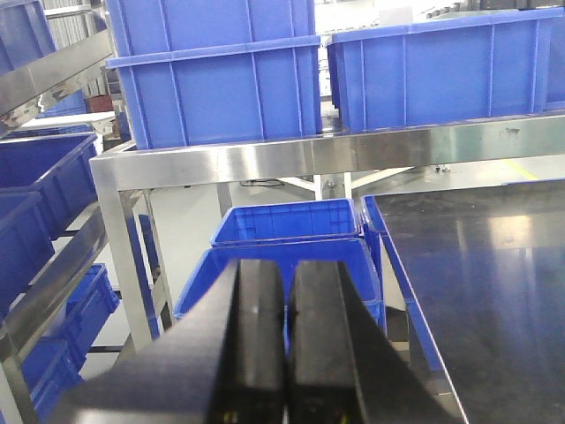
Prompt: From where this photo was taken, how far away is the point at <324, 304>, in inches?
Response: 3.7 inches

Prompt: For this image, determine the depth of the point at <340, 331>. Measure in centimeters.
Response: 8.4 centimeters

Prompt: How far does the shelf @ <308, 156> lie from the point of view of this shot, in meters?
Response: 0.686 meters

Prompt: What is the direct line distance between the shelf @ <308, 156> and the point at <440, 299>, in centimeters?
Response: 33.3 centimeters

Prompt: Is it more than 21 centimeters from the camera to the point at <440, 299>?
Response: yes

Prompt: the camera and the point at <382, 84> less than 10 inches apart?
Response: no

